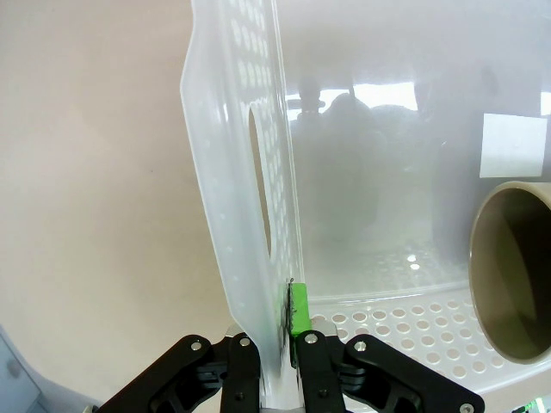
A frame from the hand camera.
Prompt: Which is the closer of the two, the lattice wall at [241, 156] or the spot at pixel [427, 82]?
Response: the lattice wall at [241, 156]

Prompt: What's the length of the vector from the spot at pixel [301, 12] to the lattice wall at [241, 156]? A rough figure will do. Don't use digits.
Response: four inches

Prompt: When you look at this picture and think about how far things are from the camera, which would you say is nearer, the spot at pixel [437, 130] or the spot at pixel [275, 335]?
Response: the spot at pixel [275, 335]

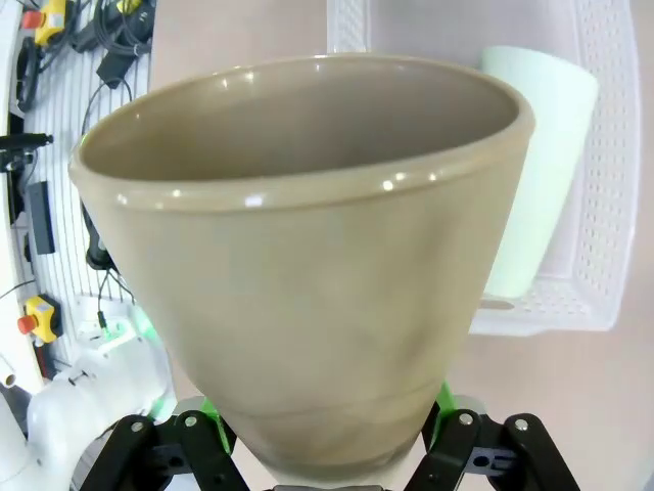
Prompt: Which is the closer of the two, the basket at [603, 204] or the spot at pixel [580, 115]?
Response: the spot at pixel [580, 115]

Prompt: What's the length of the vector from the basket at [603, 204] to the spot at pixel [166, 353]? A rough figure will do. Don't use digits.
Response: twenty-five inches

Prompt: When you look at this picture and think about how far things are from the camera, which would you say is nearer, the spot at pixel [534, 226] or the spot at pixel [567, 457]?
Response: the spot at pixel [534, 226]

